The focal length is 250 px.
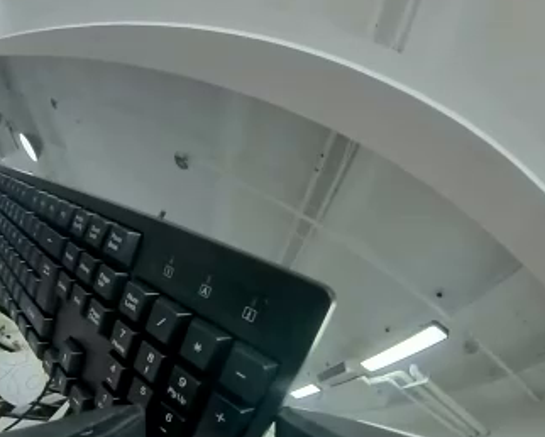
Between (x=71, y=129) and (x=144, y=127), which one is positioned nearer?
(x=144, y=127)

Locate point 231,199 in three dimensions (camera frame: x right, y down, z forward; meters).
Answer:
(-0.561, -0.277, 3.553)

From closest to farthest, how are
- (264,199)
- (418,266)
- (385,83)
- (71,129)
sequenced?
(385,83) < (418,266) < (264,199) < (71,129)

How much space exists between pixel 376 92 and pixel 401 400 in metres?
4.025

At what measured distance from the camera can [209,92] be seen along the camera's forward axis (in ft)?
9.153

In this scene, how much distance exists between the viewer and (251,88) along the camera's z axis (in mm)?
990

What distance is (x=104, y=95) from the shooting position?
11.205 feet

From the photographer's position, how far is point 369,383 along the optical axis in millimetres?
2713

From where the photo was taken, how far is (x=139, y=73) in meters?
2.971

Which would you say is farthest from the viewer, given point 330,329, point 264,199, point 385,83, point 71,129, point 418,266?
point 71,129

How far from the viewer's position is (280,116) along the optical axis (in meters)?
2.573

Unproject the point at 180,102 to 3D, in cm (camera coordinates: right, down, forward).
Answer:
(-107.1, -148.6, 304.0)

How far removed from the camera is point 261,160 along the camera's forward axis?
2.975m

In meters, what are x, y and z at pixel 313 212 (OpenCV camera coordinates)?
(0.441, -0.067, 2.821)

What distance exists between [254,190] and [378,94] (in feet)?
7.666

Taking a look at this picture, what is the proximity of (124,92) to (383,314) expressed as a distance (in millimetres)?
4547

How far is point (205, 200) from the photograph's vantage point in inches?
151.94

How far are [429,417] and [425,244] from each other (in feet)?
9.057

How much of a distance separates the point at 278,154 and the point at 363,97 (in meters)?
2.042

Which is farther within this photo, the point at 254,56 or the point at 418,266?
the point at 418,266

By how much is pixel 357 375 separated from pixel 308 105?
3.092 metres

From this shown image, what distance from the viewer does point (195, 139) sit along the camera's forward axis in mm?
3290

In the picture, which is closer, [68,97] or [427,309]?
[427,309]
